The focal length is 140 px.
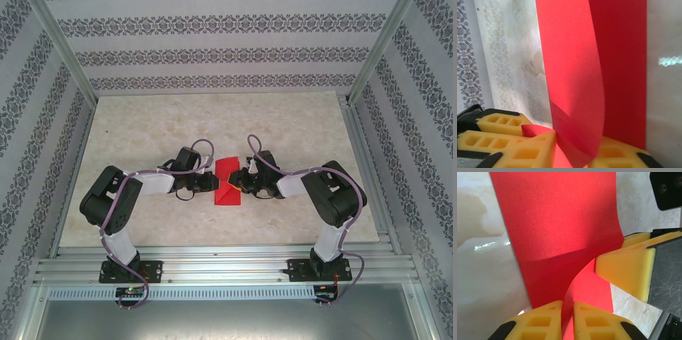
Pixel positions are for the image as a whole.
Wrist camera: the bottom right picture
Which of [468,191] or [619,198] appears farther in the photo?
[619,198]

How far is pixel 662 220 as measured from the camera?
0.288m

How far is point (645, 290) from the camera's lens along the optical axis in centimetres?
7.5

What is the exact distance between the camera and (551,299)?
0.358 feet

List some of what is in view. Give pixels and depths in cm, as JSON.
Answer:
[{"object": "paper", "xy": [562, 224], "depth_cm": 11.2}]

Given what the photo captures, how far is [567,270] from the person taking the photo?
0.118 m

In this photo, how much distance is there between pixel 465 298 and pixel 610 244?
139mm

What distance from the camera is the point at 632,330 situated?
57mm

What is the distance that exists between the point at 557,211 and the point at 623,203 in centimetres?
11.3

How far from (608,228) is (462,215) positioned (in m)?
0.132

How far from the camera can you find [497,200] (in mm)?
82

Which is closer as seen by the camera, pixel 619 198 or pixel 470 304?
pixel 470 304

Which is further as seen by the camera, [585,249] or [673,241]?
[585,249]

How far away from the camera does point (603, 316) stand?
0.070m

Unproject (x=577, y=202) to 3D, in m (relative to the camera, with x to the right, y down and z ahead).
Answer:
(0.009, -0.048, 0.121)

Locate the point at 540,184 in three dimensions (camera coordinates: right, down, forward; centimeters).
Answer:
(-1.9, -5.2, 9.6)

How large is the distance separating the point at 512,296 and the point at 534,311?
0.028 m

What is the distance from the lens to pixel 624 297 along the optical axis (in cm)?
19.8
